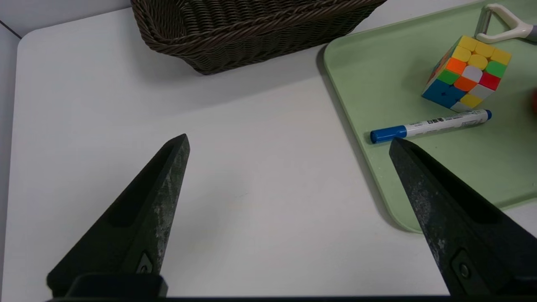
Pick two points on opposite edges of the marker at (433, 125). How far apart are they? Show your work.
Actual size ~ 14.6 cm
Endpoints: (370, 137), (491, 114)
Size in pixels = sqrt((491 - 370)**2 + (137 - 114)**2) = 123 px
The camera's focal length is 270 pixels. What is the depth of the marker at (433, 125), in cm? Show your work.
Distance = focal length * actual size / size in pixels = 270 * 14.6 / 123 = 32.0 cm
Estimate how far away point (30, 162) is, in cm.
34.2
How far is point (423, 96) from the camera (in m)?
0.34
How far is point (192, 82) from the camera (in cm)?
37.2
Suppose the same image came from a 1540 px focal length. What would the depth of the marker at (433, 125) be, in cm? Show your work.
Distance = focal length * actual size / size in pixels = 1540 * 14.6 / 123 = 182.8 cm
